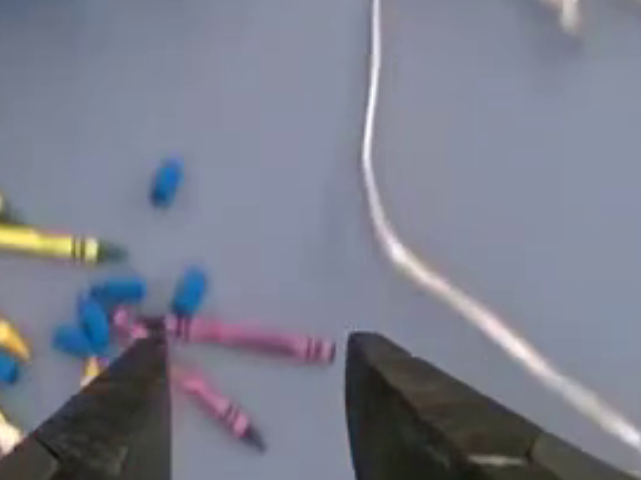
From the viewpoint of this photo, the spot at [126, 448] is 7 cm away.
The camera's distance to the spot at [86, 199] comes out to 35 cm.
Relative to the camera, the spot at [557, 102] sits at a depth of 43 cm.
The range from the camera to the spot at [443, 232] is 39 cm.
